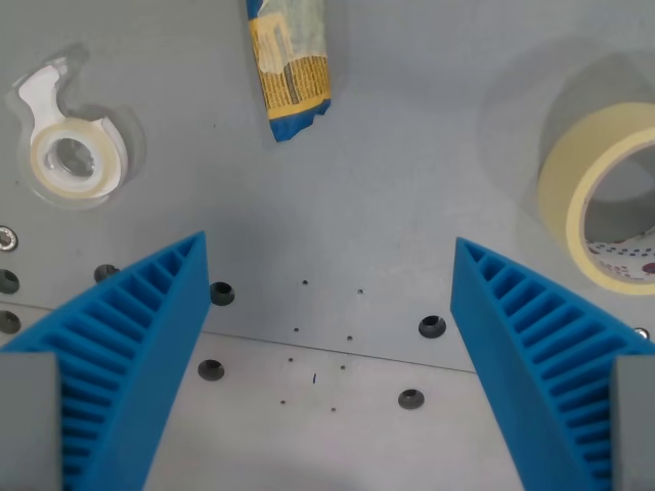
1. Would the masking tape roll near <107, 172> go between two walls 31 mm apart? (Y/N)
N
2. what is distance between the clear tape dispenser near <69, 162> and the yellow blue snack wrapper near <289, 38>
152 mm
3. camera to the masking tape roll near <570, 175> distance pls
329 mm
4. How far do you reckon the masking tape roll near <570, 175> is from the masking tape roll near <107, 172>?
254 mm
